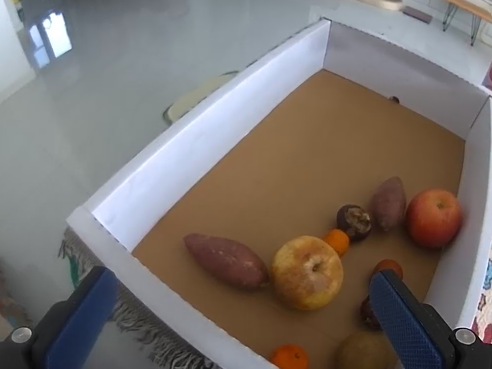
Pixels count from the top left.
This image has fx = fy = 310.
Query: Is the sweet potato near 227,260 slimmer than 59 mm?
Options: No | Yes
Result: Yes
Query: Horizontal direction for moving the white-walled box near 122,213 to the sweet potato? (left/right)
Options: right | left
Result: right
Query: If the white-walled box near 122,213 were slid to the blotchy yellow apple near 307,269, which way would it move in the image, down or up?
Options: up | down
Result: down
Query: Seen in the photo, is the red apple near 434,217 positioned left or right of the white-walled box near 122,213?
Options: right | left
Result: right
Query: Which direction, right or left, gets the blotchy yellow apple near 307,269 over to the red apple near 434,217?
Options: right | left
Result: right
